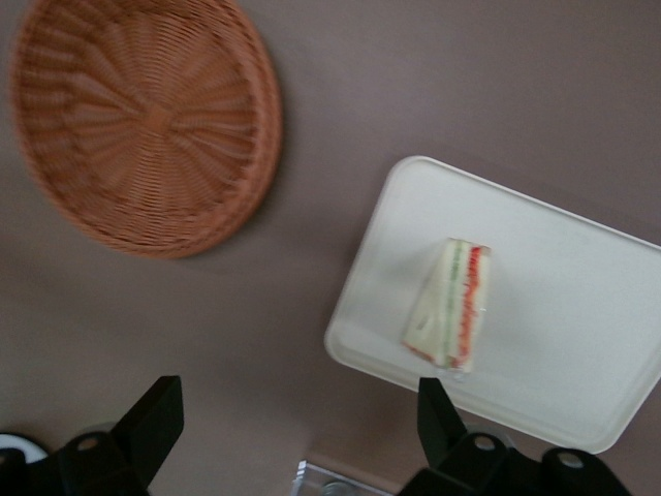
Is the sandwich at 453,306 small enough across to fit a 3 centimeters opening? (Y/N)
N

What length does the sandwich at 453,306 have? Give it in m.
It comes to about 0.144 meters.

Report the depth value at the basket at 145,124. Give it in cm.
44.8 centimeters or so.

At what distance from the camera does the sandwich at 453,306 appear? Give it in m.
I'd say 0.436 meters.

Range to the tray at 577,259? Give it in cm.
Depth: 44.2 centimeters.

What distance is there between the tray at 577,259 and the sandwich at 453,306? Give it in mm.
Around 149 millimeters, point to point.

